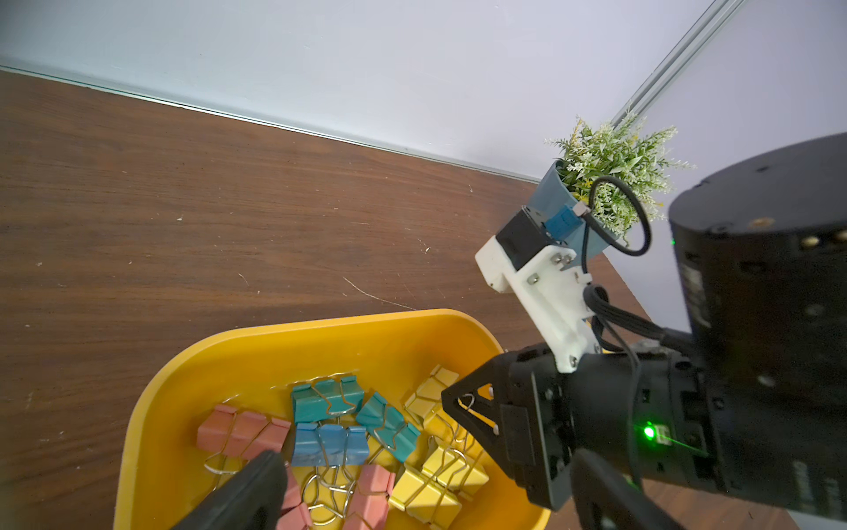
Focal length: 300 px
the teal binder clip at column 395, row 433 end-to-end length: 0.05 metres
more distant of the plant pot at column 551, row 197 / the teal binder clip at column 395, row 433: the plant pot
